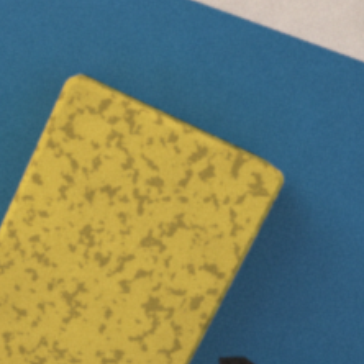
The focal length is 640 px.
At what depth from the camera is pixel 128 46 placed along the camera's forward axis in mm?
214

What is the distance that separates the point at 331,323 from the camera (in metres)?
0.239

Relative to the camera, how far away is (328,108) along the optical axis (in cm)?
22.3

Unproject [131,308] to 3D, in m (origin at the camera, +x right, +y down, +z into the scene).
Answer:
(-0.016, 0.040, 0.204)

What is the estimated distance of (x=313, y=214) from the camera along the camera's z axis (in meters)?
0.230

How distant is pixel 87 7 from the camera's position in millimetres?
210

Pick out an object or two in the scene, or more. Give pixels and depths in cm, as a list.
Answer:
- sponge (105, 273): 20.1 cm

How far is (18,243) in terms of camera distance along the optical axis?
197 mm

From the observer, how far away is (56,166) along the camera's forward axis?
19.3cm

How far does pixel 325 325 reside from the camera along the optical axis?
23.9 cm
